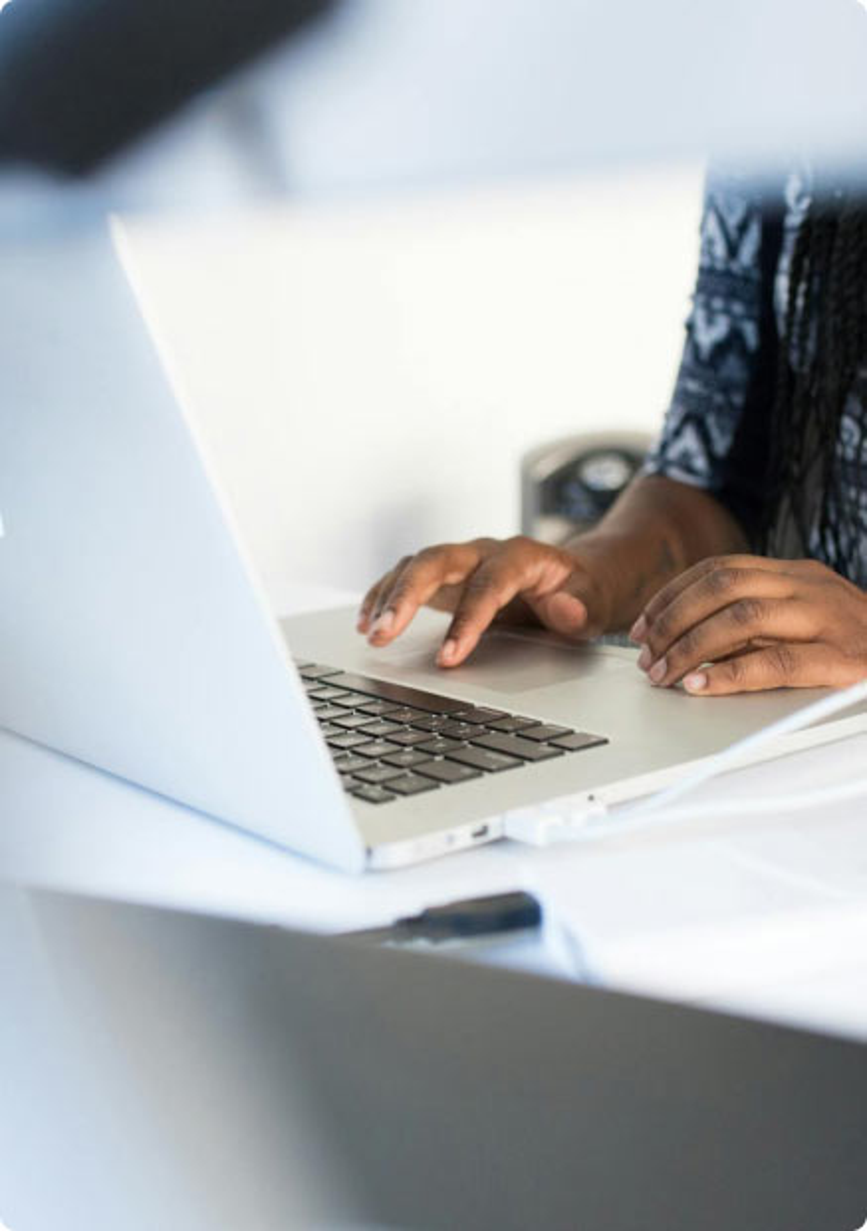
Measure the straight-line distance from pixel column 258, row 624 to the black keyboard key at column 397, row 693. (in cm) Just the number.
=> 19.8
I wonder if the patterned sleeve is further away from the camera than the black keyboard key at column 397, row 693. (yes/no)
=> Yes
The laptop keyboard closer than pixel column 258, row 624? (yes/no)
=> No
Pixel column 375, row 328 closer than 70 cm to the lens? (yes/no)
=> No
How far away from the viewer does pixel column 471, row 924 sit, in cm? Just the number.
=> 67.7
How far does the camera sit from pixel column 546, row 860, in cm? Just the number.
=> 71.8
Say how far the laptop keyboard at column 423, row 735 is from the patterned sleeve at column 729, row 356. (in cm) Just the number.
=> 53.0
Could you work out the distance between pixel column 375, row 328 and pixel column 471, row 924, in cm? Just the number.
=> 115.3
